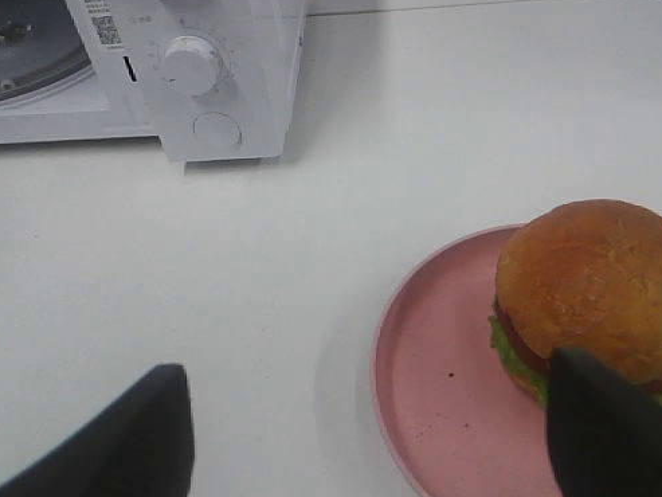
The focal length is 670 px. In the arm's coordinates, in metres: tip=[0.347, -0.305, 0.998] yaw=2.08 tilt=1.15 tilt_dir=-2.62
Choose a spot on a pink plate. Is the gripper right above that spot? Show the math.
Pink plate: pixel (466, 384)
Going straight down, the gripper lands: below the picture
Gap right in the picture ≈ 0.065 m
Gap up in the picture ≈ 0.147 m
Picture right, in the arm's axes = (cos(yaw), sin(yaw)) = (cos(2.08), sin(2.08)) = (-0.487, 0.873)
Picture up, in the arm's axes = (-sin(yaw), cos(yaw)) = (-0.873, -0.487)
Move = gap right * picture right + gap up * picture up = 0.065 * (-0.487, 0.873) + 0.147 * (-0.873, -0.487) = (-0.160, -0.015) m
Target = tip + move = (0.347, -0.305) + (-0.160, -0.015) = (0.187, -0.320) m
Distance to move = sqrt((-0.160)^2 + (-0.015)^2) = 0.161 m
Lined up (within 0.02 m)? 0.161 >= 0.02, so no
